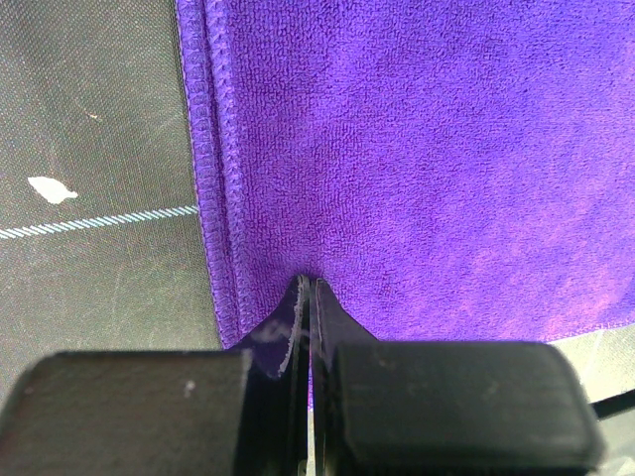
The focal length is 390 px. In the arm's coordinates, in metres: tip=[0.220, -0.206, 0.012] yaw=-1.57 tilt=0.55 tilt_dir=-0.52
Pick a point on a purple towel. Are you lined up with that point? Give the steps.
Purple towel: pixel (429, 154)
Where the gripper would land: (308, 285)
Error right in the image ~ 0.044 m
Error up in the image ~ 0.049 m
Image right, in the arm's axes = (cos(yaw), sin(yaw)) = (cos(-1.57), sin(-1.57)) = (0.001, -1.000)
Image up, in the arm's axes = (-sin(yaw), cos(yaw)) = (1.000, 0.001)
Move = error right * image right + error up * image up = 0.044 * (0.001, -1.000) + 0.049 * (1.000, 0.001) = (0.049, -0.044) m
Goal = tip + move = (0.220, -0.206) + (0.049, -0.044) = (0.269, -0.250) m
Length of the move = sqrt(0.049**2 + (-0.044)**2) = 0.066 m
Lined up (within 0.02 m)? 0.066 >= 0.02, so no
